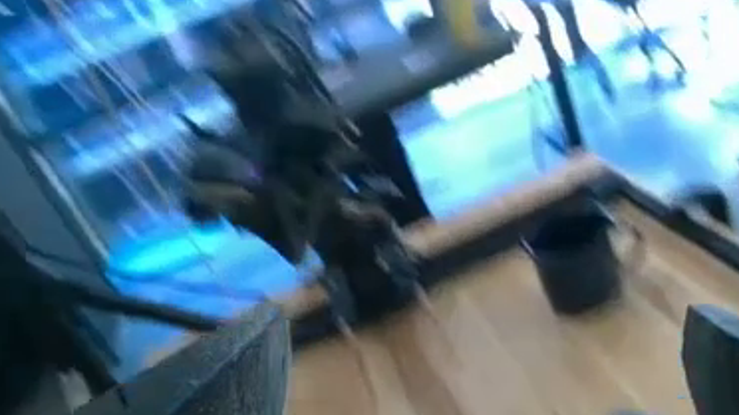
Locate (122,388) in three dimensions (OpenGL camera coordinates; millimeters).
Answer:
(-29, -21, -78)

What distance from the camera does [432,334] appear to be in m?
0.739

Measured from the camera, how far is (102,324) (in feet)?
2.616

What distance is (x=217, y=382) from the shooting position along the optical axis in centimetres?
8.0

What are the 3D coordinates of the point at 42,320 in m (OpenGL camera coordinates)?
(-0.353, -0.124, -0.735)

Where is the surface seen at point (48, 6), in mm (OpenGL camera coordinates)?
(-1408, 887, -2999)

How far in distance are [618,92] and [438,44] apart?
2096 millimetres

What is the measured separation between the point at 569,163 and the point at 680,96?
216.5cm

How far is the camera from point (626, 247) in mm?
732

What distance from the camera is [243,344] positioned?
0.090m

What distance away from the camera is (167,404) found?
73mm

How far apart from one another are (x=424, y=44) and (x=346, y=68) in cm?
15.3

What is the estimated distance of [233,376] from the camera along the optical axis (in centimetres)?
8.4

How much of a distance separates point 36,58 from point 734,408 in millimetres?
3419

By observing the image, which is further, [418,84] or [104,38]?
[104,38]

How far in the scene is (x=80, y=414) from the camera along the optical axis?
7.2cm

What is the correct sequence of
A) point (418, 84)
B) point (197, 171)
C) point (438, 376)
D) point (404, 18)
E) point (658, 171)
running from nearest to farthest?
1. point (197, 171)
2. point (438, 376)
3. point (418, 84)
4. point (404, 18)
5. point (658, 171)

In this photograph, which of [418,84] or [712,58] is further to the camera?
[712,58]

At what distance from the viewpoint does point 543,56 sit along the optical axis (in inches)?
89.77

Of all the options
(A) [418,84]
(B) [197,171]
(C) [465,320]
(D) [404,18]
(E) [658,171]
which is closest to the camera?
(B) [197,171]

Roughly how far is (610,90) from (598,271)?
252.8 centimetres

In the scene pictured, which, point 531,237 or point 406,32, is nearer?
point 531,237

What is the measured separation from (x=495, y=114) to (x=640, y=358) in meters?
2.386
